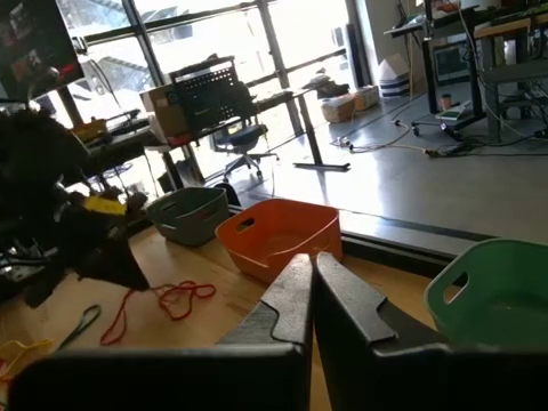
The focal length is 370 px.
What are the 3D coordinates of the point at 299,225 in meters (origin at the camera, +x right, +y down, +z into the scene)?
(0.034, 0.027, 0.489)

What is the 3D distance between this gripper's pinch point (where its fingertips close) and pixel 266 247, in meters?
0.400

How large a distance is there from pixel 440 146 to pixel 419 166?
14.77 inches

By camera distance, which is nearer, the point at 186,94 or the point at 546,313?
the point at 546,313

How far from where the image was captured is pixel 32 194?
0.403 metres

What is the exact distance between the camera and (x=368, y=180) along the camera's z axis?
2.938 m

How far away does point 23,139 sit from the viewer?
0.367m

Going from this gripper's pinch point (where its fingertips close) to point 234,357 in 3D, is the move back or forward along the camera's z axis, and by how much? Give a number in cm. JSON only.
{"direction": "back", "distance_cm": 7.5}

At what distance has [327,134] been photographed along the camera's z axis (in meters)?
4.535

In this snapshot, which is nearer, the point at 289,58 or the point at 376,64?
the point at 289,58

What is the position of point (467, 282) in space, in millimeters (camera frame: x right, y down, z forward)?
(149, 59, 279)

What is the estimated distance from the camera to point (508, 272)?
0.281 m

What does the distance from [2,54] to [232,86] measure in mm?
1465

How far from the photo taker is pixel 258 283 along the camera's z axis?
17.35 inches

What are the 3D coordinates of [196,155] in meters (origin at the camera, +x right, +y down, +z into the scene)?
(-0.788, -0.508, 3.808)

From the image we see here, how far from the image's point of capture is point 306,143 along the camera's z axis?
13.376 feet

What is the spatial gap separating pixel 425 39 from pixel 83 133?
9.792 ft

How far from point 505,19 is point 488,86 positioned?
511 millimetres

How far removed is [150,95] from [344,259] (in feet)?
6.894

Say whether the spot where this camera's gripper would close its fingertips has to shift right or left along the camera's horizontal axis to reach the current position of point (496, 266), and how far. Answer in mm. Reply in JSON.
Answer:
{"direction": "right", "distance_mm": 160}

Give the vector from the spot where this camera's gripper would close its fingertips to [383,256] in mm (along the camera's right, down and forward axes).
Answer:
(105, 36, 287)

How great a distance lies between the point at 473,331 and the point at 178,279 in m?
0.371

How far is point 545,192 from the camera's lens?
2.001 metres

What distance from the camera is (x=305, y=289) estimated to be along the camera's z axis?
0.078 metres

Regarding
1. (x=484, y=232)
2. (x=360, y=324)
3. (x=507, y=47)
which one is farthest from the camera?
(x=507, y=47)

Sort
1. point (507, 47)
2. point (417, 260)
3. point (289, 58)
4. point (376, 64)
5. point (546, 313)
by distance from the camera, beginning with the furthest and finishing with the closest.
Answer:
point (376, 64) > point (289, 58) > point (507, 47) > point (417, 260) > point (546, 313)

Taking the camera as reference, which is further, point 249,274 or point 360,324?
point 249,274
